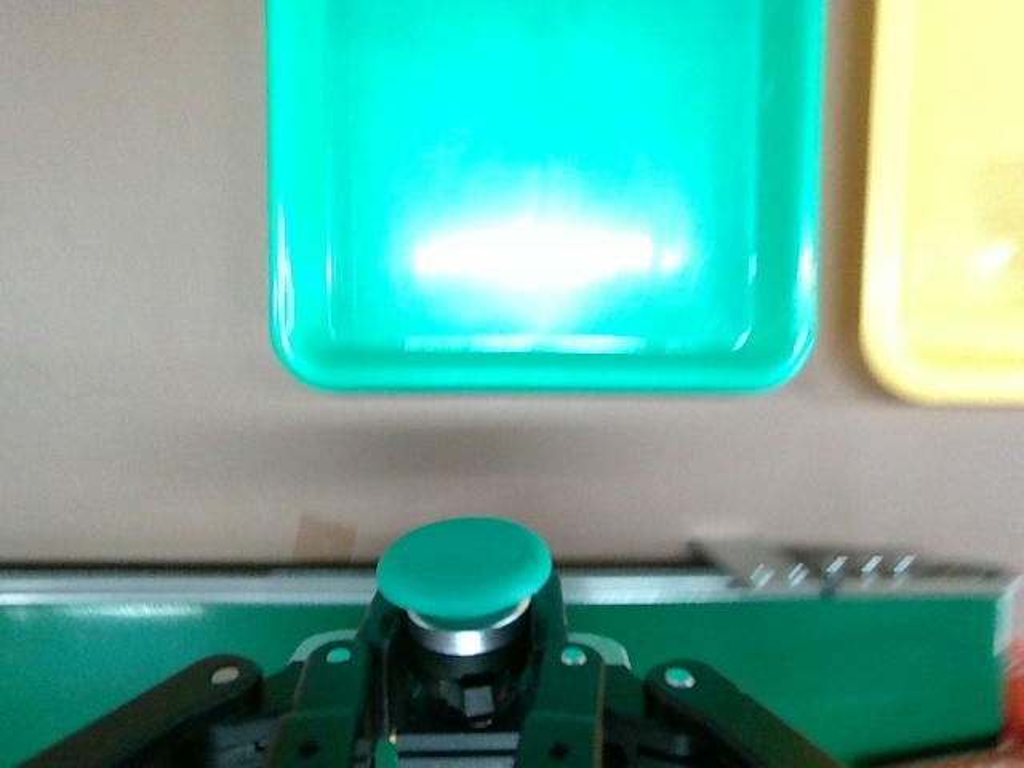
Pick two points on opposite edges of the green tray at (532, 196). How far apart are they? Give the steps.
Physical span ≈ 25.0 cm
Opposite edges: (269, 195), (816, 195)
Span in pixels = 816 - 269 = 547 px
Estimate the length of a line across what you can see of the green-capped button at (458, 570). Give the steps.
Physical span ≈ 3.8 cm
Opposite edges: (378, 570), (551, 570)
Span in pixels = 551 - 378 = 173 px
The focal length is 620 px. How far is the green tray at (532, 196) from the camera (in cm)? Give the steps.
Distance from the camera = focal length · physical span / span in pixels = 620 · 25.0 / 547 = 28.3 cm
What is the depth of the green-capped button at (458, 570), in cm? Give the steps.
Distance from the camera = focal length · physical span / span in pixels = 620 · 3.8 / 173 = 13.6 cm
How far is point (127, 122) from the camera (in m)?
0.299
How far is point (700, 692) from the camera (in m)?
0.104
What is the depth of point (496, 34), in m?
0.298
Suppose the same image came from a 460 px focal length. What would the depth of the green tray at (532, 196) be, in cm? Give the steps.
Distance from the camera = focal length · physical span / span in pixels = 460 · 25.0 / 547 = 21.0 cm
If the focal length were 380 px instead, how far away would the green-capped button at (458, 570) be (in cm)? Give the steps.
Distance from the camera = focal length · physical span / span in pixels = 380 · 3.8 / 173 = 8.3 cm
